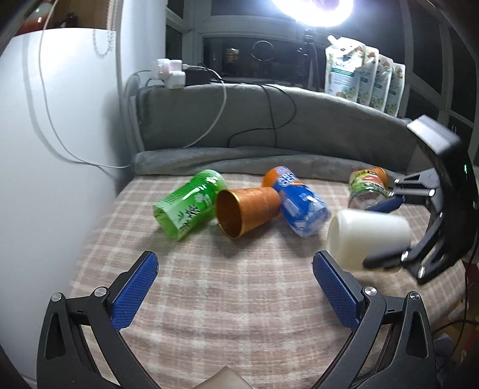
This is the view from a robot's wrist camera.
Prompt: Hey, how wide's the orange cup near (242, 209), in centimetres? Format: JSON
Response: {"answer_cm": 5.8}

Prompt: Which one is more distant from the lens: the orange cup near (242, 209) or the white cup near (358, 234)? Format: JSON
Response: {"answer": "orange cup"}

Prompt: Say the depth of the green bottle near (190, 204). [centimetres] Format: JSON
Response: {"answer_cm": 25.0}

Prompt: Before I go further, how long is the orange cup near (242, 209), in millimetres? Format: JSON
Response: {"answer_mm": 99}

